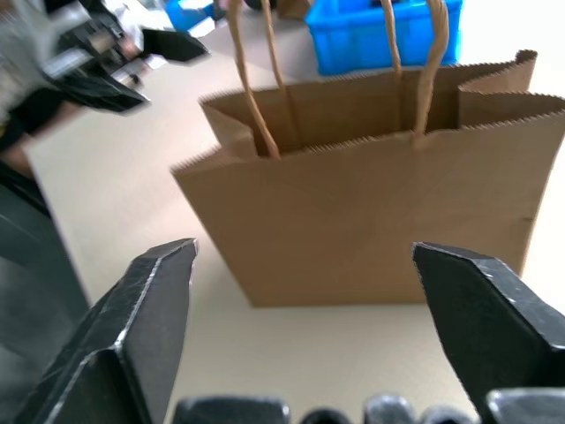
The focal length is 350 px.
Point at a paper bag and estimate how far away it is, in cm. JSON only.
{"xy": [330, 174], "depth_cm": 19.0}
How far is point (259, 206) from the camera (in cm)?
21.4
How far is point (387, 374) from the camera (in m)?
0.227
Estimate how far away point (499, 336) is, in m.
0.067
